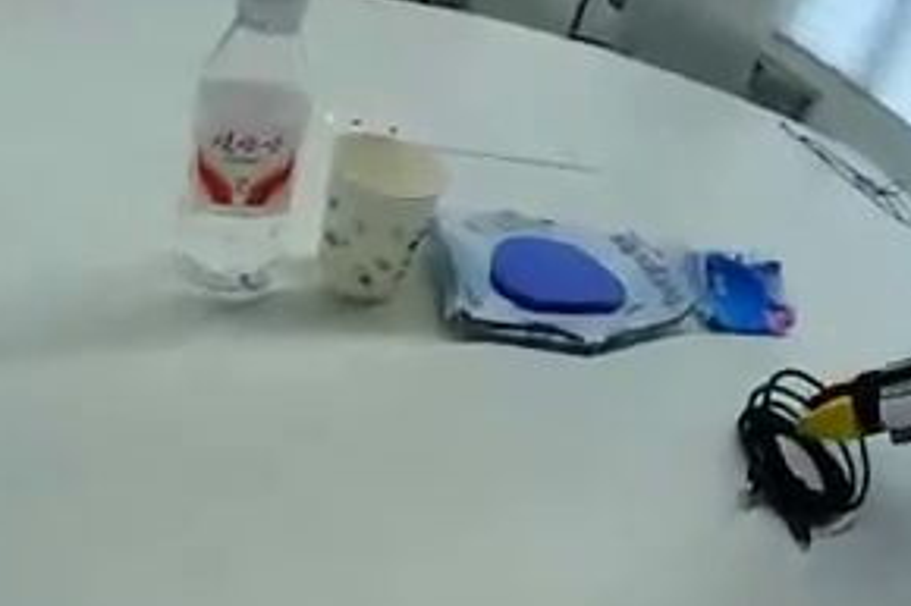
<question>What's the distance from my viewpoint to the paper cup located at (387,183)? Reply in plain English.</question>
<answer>Measured from the camera, the paper cup located at (387,183) is 13.0in away.</answer>
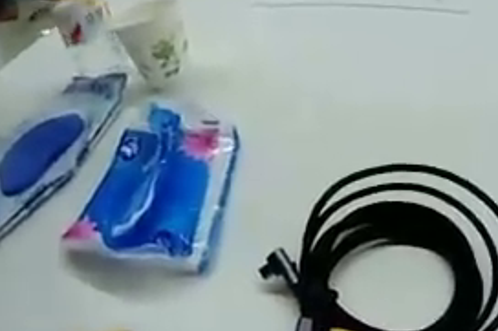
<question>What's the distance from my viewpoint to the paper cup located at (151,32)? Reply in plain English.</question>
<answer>Measured from the camera, the paper cup located at (151,32) is 13.6in away.</answer>
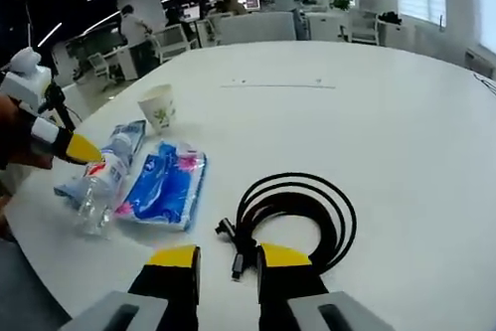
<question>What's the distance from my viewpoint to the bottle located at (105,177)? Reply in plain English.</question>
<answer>Measured from the camera, the bottle located at (105,177) is 10.0in away.</answer>
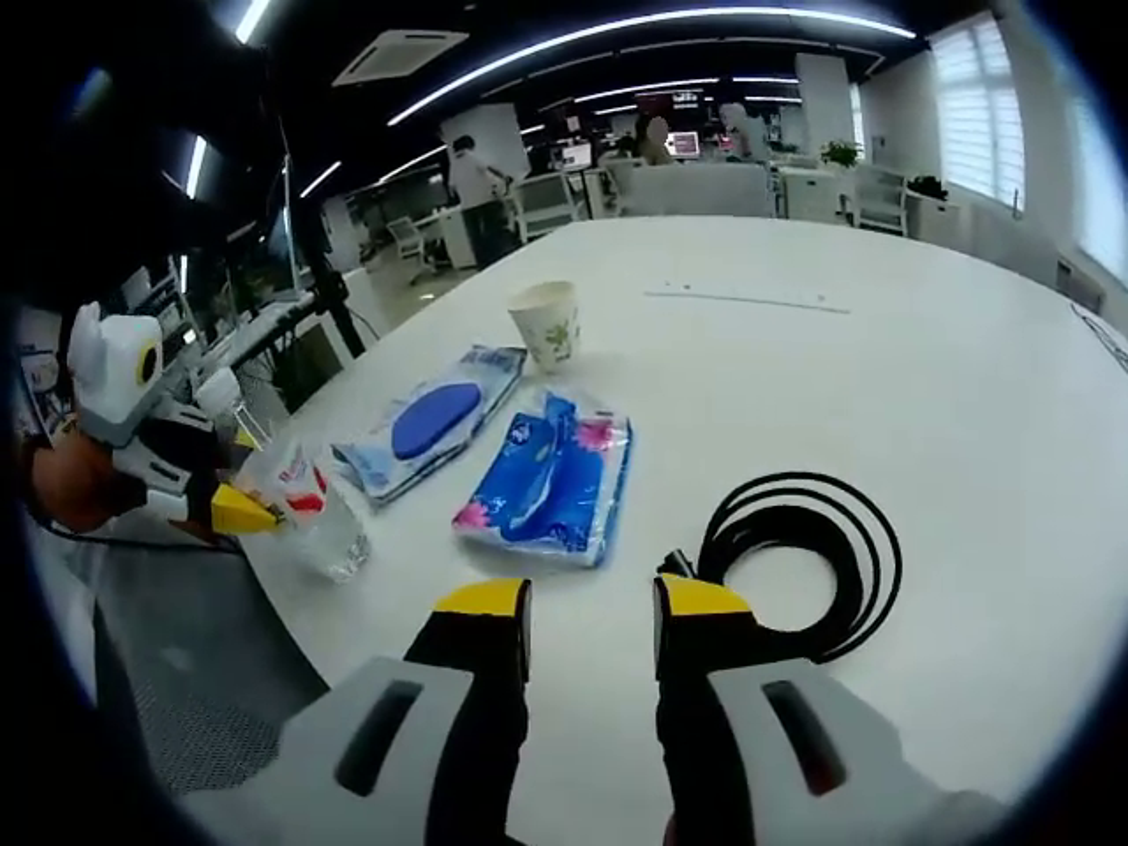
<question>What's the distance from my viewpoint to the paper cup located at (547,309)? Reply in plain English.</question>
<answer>Measured from the camera, the paper cup located at (547,309) is 13.3in away.</answer>
